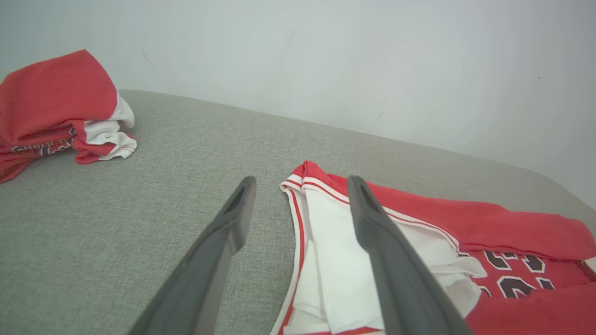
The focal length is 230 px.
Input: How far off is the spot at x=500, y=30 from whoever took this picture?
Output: Approximately 497 millimeters.
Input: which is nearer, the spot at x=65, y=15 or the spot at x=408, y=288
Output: The spot at x=408, y=288, by the look of it.
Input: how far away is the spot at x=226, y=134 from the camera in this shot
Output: It's 313 millimeters away.
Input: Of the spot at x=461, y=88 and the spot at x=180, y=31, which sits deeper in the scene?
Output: The more distant is the spot at x=461, y=88.
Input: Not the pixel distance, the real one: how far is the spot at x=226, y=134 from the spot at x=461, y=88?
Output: My estimate is 609 millimeters.
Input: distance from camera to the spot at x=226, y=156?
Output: Maybe 271 millimeters.
